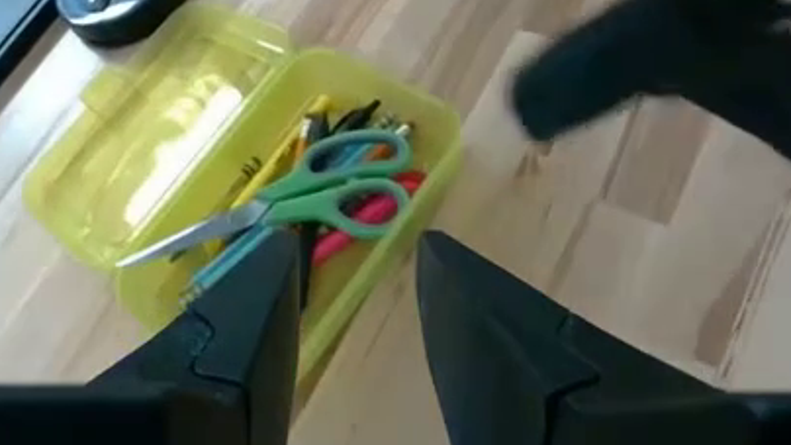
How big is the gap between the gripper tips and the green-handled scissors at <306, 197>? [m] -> 0.290 meters.
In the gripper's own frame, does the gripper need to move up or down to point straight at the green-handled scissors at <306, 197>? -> Down.
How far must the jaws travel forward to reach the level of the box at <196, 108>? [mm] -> 390 millimeters.
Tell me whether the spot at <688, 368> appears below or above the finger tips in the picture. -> Below.
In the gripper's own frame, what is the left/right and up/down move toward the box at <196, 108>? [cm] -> Left: 10.0 centimeters, then down: 8.3 centimeters.
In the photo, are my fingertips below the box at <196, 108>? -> Yes.
